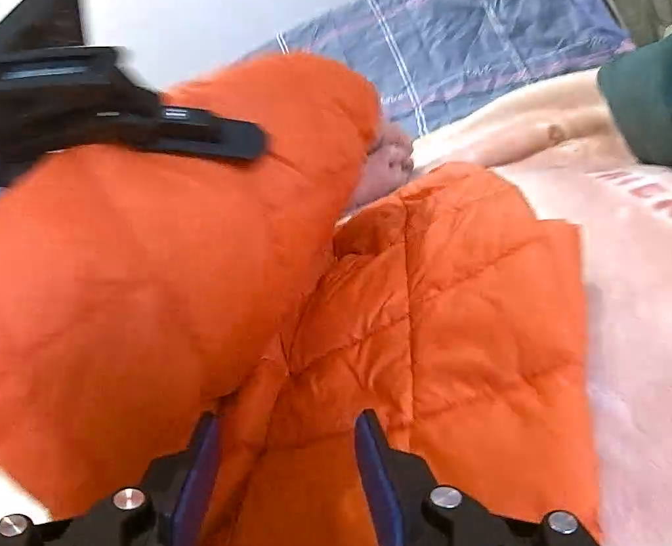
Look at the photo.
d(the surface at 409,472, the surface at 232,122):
12 cm.
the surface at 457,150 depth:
63 cm.
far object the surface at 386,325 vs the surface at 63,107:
The surface at 386,325.
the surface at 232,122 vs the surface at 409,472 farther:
The surface at 232,122.
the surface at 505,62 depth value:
88 cm.
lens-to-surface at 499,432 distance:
13 cm.
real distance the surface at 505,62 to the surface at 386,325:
100 cm.
